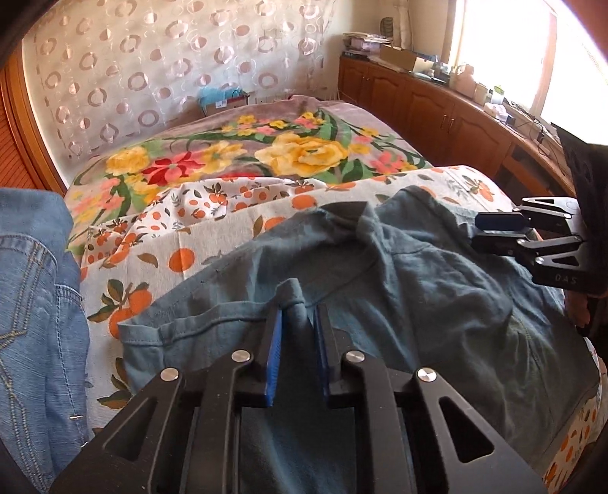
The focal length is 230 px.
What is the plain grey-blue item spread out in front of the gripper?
It is a piece of cloth that looks like a garment.
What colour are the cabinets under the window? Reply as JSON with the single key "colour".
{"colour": "brown"}
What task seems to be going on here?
Someone seems to be using grippers to handle or fold clothes on a bed.
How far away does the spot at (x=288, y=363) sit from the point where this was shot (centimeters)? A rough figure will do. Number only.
11
